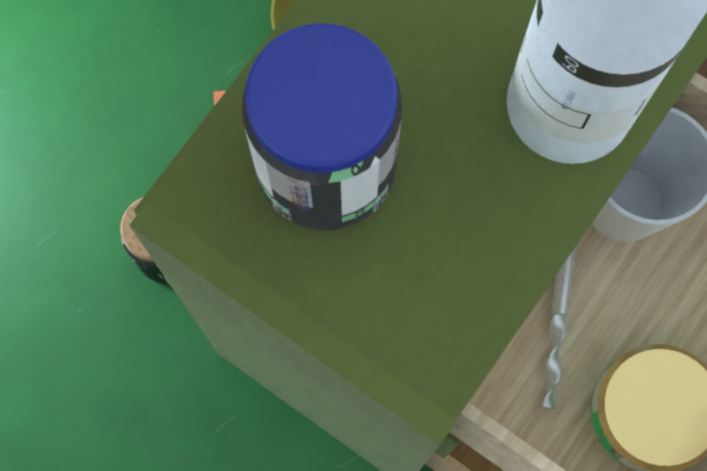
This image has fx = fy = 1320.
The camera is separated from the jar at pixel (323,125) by 26 inches.
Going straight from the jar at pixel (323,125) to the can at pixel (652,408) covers 14 inches.
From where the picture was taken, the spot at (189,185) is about 30 inches away.
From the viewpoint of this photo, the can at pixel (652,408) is 34 inches away.
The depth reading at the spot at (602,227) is 36 inches.
